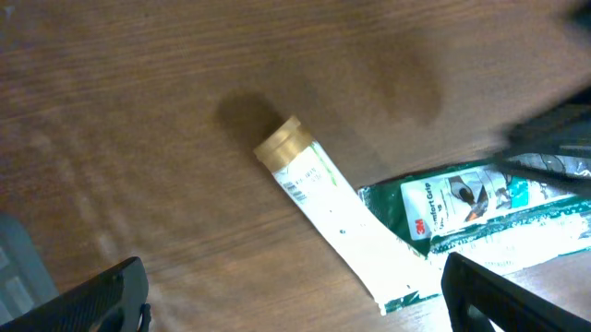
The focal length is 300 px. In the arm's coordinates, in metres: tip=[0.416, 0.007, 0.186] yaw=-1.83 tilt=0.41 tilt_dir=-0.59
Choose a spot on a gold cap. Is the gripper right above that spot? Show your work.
Gold cap: pixel (290, 139)
Spot straight below the gripper: (267, 187)
Offset right in the image ~ 0.016 m
Offset up in the image ~ 0.045 m
Image right, in the arm's axes = (cos(yaw), sin(yaw)) = (cos(-1.83), sin(-1.83)) = (-0.256, -0.967)
Image up, in the arm's axes = (-sin(yaw), cos(yaw)) = (0.967, -0.256)
Move = offset right * image right + offset up * image up = 0.016 * (-0.256, -0.967) + 0.045 * (0.967, -0.256) = (0.039, -0.027) m
Goal = tip + move = (0.416, 0.007) + (0.039, -0.027) = (0.455, -0.020) m
Distance to move = sqrt(0.039**2 + (-0.027)**2) = 0.047 m
Lined up (within 0.02 m)? 0.047 >= 0.02, so no
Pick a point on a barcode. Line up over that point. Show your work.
Barcode: pixel (296, 194)
Spot straight below the gripper: (267, 187)
Offset right in the image ~ 0.023 m
Offset up in the image ~ -0.001 m
Image right, in the arm's axes = (cos(yaw), sin(yaw)) = (cos(-1.83), sin(-1.83)) = (-0.256, -0.967)
Image up, in the arm's axes = (-sin(yaw), cos(yaw)) = (0.967, -0.256)
Move = offset right * image right + offset up * image up = 0.023 * (-0.256, -0.967) + (-0.001) * (0.967, -0.256) = (-0.007, -0.022) m
Goal = tip + move = (0.416, 0.007) + (-0.007, -0.022) = (0.409, -0.015) m
Distance to move = sqrt((-0.007)**2 + (-0.022)**2) = 0.023 m
Lined up before the move (within 0.02 m)? 0.023 >= 0.02, so no
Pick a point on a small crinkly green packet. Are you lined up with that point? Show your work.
Small crinkly green packet: pixel (475, 211)
Spot straight below the gripper: (267, 187)
Offset right in the image ~ 0.218 m
Offset up in the image ~ -0.027 m
Image right, in the arm's axes = (cos(yaw), sin(yaw)) = (cos(-1.83), sin(-1.83)) = (-0.256, -0.967)
Image up, in the arm's axes = (-sin(yaw), cos(yaw)) = (0.967, -0.256)
Move = offset right * image right + offset up * image up = 0.218 * (-0.256, -0.967) + (-0.027) * (0.967, -0.256) = (-0.082, -0.204) m
Goal = tip + move = (0.416, 0.007) + (-0.082, -0.204) = (0.334, -0.197) m
Distance to move = sqrt((-0.082)**2 + (-0.204)**2) = 0.220 m
Lined up (within 0.02 m)? 0.220 >= 0.02, so no
